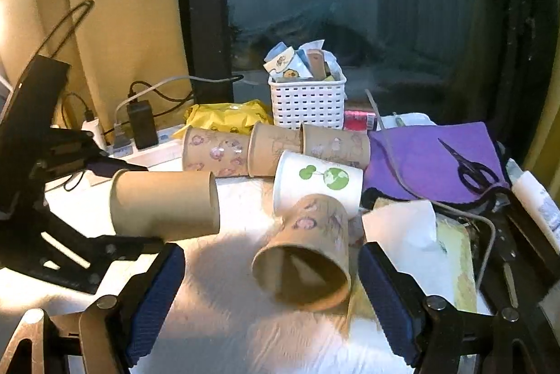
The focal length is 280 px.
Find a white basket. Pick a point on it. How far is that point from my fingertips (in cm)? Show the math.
Where the fingertips would meet: pixel (274, 251), depth ≈ 12.9 cm
White basket: pixel (314, 103), depth ≈ 35.8 cm
Forward = object depth - fingertip depth = 35.8 - 12.9 = 22.9 cm
Right of the fingertips ≈ 5.4 cm
Down from the fingertips ≈ -12.9 cm
Distance = √(forward² + right² + down²) = √(22.9² + 5.4² + (-12.9)²) = 26.8 cm
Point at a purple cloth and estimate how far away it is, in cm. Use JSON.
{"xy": [428, 169], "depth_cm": 31.0}
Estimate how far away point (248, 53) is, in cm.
50.5
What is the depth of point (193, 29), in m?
0.409
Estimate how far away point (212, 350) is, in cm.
18.1
